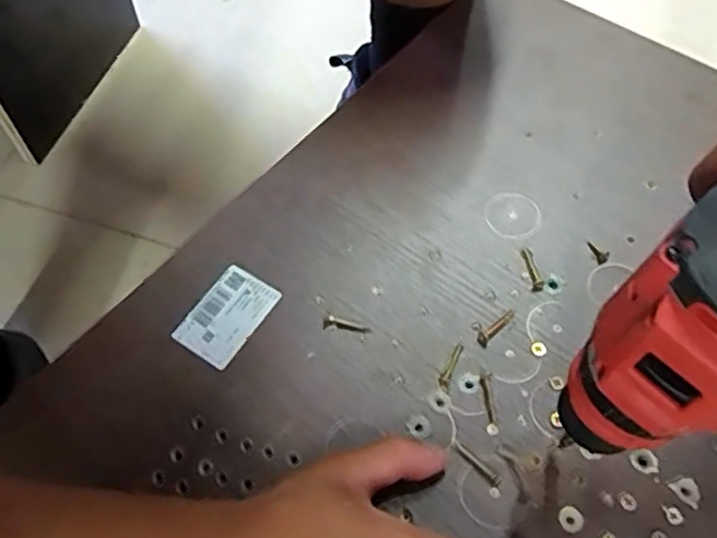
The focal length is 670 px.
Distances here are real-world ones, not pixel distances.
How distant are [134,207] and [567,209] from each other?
1.545 ft

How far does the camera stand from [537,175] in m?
0.459

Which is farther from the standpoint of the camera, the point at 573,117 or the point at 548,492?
the point at 573,117

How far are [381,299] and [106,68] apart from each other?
582 mm

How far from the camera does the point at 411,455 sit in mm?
342

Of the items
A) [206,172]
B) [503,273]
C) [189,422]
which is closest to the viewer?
[189,422]

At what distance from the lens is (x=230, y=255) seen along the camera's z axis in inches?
16.85

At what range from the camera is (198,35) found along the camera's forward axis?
851 mm

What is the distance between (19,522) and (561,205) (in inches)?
14.04

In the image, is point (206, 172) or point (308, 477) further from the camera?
point (206, 172)

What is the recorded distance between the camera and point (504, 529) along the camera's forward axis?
34.5 cm

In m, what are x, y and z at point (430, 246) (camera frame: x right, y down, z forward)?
(0.045, -0.014, 0.430)

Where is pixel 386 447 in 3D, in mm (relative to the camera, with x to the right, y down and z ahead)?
(14, 91, 343)

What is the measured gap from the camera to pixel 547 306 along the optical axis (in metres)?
0.407

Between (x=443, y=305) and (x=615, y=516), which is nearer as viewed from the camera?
(x=615, y=516)

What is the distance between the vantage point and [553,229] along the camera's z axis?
43.7 centimetres

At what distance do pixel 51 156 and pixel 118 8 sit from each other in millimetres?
203

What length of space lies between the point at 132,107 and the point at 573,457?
65.4 cm

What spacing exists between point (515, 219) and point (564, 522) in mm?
187

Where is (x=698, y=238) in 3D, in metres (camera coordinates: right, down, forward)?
(0.091, -0.008, 0.185)

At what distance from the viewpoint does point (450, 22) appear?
21.15 inches

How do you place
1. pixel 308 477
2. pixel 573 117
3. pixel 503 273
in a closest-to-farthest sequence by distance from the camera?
pixel 308 477 → pixel 503 273 → pixel 573 117

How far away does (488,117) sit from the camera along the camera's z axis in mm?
487
